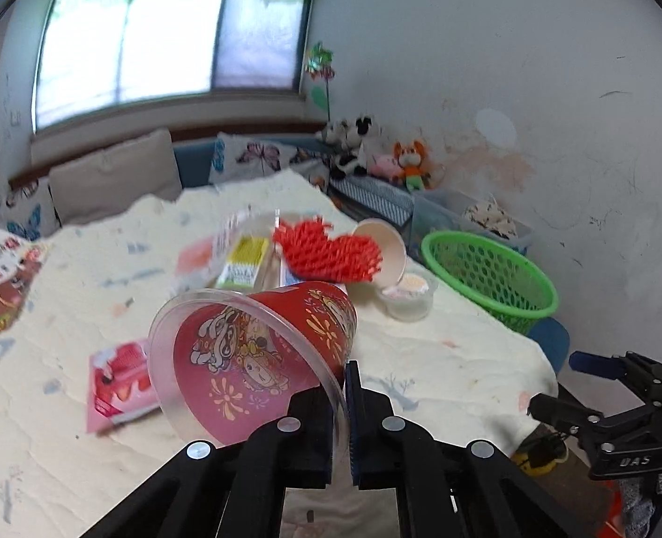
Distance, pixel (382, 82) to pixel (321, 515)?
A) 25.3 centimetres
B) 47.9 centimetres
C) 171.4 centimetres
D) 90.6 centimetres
C
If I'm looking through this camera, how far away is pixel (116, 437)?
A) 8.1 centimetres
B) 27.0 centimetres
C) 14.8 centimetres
C
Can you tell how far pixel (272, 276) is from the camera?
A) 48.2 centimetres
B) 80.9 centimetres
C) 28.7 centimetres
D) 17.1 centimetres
C
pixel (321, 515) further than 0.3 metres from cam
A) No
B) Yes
A
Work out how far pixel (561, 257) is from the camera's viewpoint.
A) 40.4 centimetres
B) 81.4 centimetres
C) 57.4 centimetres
B
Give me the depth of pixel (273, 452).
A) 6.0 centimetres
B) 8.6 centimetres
A
